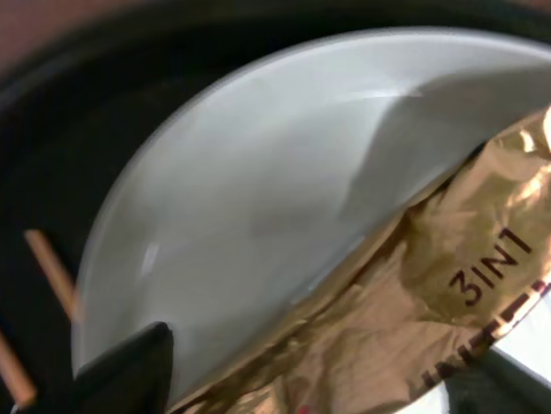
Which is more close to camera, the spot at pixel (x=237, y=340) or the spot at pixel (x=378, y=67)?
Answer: When the spot at pixel (x=237, y=340) and the spot at pixel (x=378, y=67) are compared by distance to the camera, the closer is the spot at pixel (x=378, y=67).
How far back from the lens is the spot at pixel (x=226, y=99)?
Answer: The photo places the spot at pixel (x=226, y=99) at a depth of 9.8 centimeters.
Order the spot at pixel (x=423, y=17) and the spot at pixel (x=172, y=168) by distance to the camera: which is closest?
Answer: Between the spot at pixel (x=423, y=17) and the spot at pixel (x=172, y=168), the one more in the foreground is the spot at pixel (x=423, y=17).
